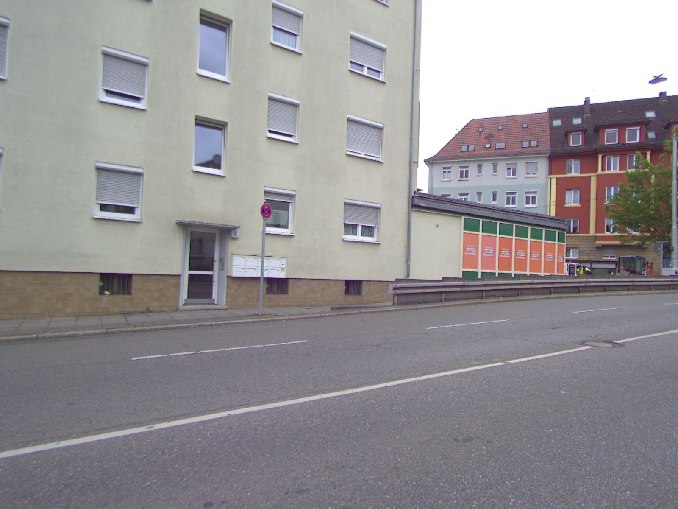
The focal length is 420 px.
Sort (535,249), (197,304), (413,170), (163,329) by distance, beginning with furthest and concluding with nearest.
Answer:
(535,249), (413,170), (197,304), (163,329)

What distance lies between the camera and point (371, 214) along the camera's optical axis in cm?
1547

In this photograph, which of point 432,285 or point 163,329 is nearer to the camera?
point 163,329

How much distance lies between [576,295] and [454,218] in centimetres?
572

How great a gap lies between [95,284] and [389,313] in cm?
770

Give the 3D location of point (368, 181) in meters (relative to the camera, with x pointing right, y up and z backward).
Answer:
(1.06, 2.57, -15.22)

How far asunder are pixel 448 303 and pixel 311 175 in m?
6.15

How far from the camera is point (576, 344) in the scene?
281 inches

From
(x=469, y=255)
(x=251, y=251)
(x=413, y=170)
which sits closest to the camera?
(x=251, y=251)

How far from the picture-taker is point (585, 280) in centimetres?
1916

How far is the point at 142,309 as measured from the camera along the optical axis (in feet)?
36.7

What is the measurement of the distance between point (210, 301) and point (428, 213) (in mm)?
9100

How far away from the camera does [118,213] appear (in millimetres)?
11165

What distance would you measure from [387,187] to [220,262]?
22.2 feet

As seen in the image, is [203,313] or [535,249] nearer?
[203,313]

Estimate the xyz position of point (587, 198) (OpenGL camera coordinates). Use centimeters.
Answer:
(2821, 606, -4680)

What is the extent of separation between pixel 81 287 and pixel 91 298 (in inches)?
14.0

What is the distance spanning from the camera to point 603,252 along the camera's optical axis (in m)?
46.5

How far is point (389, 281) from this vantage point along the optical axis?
13.3m

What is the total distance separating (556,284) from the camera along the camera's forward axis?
1830cm

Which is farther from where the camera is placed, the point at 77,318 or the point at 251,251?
the point at 251,251

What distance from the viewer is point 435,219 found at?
17.1 m

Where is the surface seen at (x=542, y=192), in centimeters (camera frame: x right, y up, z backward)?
(2384, 695, -4851)
